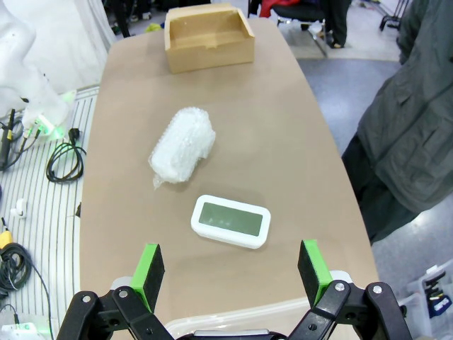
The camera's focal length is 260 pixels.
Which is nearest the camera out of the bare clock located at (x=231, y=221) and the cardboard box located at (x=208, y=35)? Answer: I'd say the bare clock.
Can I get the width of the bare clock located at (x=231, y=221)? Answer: My estimate is 7.3 cm.
